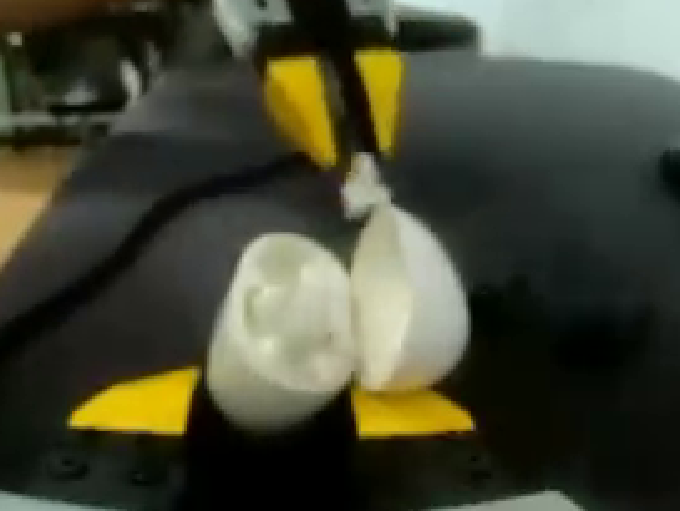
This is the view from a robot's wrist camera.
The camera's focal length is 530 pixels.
Of the pair point (377, 68) and point (501, 277), the one farther out is point (377, 68).
Of the pair point (367, 425) and point (41, 267), the one farther out is point (41, 267).
The distance from point (586, 163) to point (165, 489) is 303 millimetres.
In this image, the depth of point (531, 300) is roughly 173 millimetres.
The distance between the lens and point (165, 489) is 74 millimetres.
In camera coordinates, point (586, 163) has a depth of 301 millimetres.
